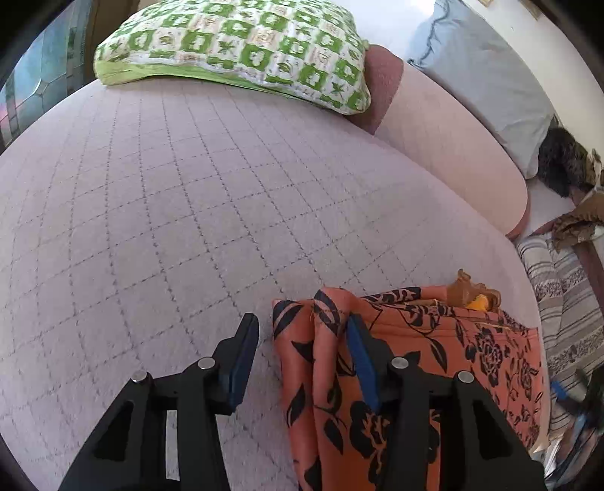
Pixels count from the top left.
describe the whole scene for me A wrist-camera view over a pale quilted bed or mattress, with a green and white pillow at the top and pink and grey-blue cushions to the upper right. Black gripper fingers come in from the bottom, by an orange cloth with a dark floral print. More fabric, some of it striped, is piled along the right edge.
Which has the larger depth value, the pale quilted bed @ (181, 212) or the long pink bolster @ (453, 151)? The long pink bolster
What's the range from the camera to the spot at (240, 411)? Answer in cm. About 10.6 cm
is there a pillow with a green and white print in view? Yes, at the top.
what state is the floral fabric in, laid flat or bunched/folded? It's folded and bunched up rather than laid flat.
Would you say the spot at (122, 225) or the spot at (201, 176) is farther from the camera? The spot at (201, 176)
